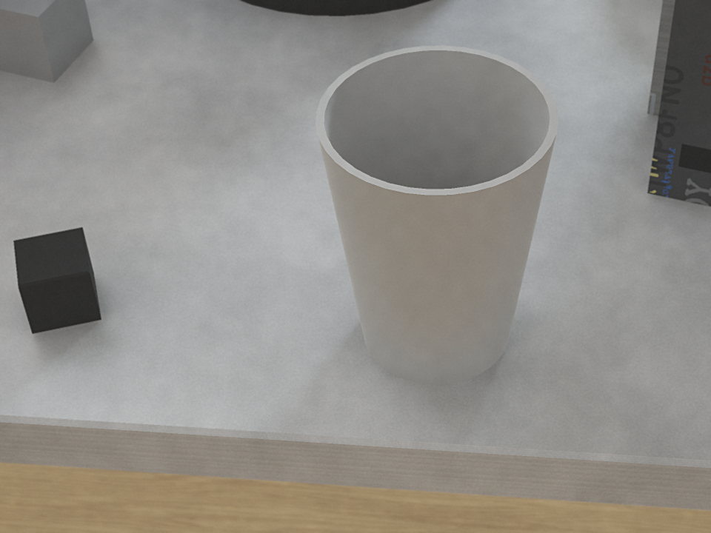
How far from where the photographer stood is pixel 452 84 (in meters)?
0.511

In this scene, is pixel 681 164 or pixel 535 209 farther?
pixel 681 164

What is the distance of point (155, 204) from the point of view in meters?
0.613

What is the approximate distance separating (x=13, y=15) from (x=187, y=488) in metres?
1.034

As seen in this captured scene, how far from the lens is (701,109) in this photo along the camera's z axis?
564 millimetres

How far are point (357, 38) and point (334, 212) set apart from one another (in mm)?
134

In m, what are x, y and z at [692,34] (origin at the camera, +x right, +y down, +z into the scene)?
(0.135, -0.093, 0.541)

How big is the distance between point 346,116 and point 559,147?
164 mm

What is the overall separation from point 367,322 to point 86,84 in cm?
24.0

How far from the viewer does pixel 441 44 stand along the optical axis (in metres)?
0.694

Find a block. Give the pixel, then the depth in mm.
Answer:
(56, 280), 540 mm

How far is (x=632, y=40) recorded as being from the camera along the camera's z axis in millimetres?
690

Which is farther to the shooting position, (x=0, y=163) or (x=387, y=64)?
(x=0, y=163)

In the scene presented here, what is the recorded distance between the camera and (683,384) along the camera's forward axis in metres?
0.524

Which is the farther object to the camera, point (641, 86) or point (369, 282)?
point (641, 86)

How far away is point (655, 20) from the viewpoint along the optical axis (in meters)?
0.702

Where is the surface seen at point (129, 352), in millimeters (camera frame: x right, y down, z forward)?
(-92, 35, 549)

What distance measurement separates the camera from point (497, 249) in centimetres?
47.5
